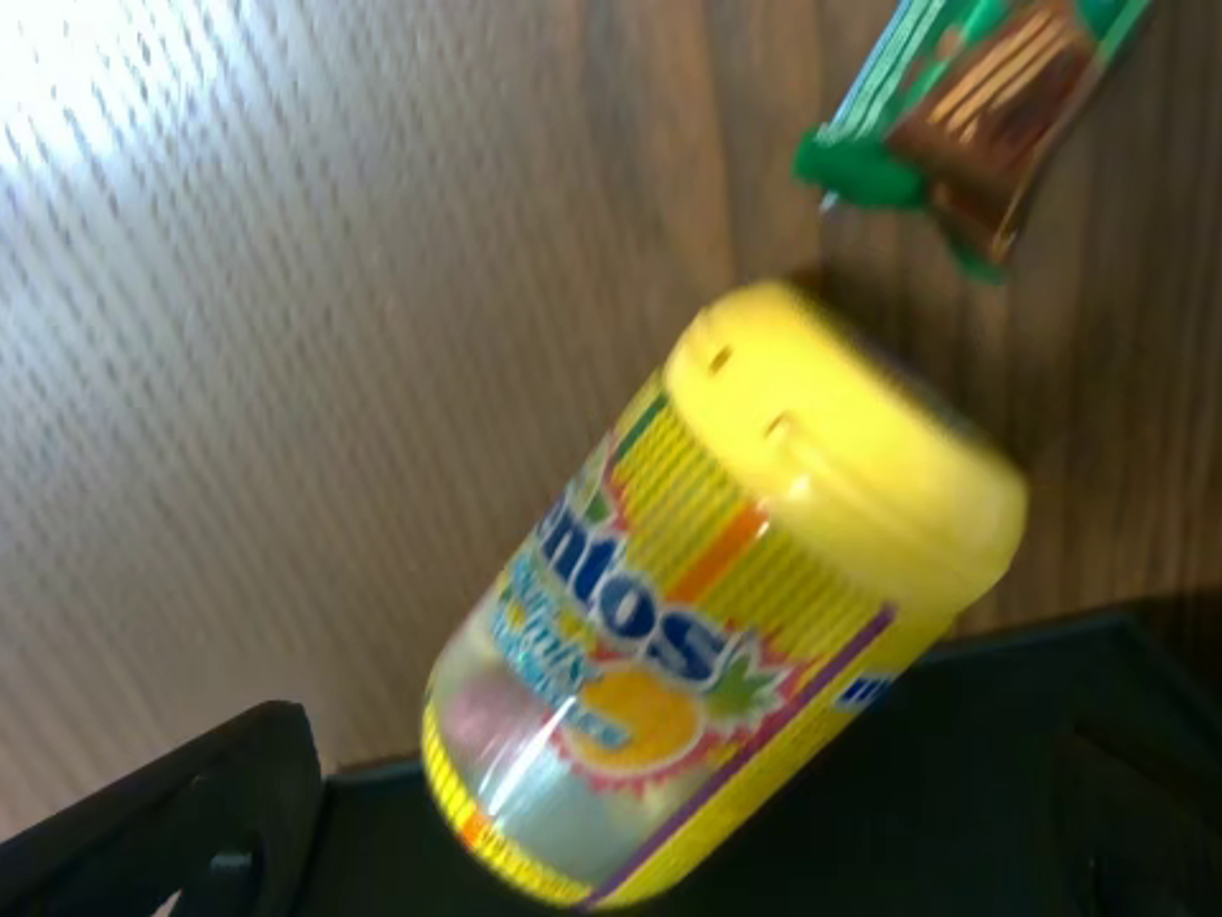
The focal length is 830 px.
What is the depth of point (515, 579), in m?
0.126
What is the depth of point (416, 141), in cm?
12.9
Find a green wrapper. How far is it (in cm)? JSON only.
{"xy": [971, 103], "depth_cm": 11.3}
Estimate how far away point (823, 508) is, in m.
0.099
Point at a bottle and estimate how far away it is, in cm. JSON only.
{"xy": [719, 587], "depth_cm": 10.4}
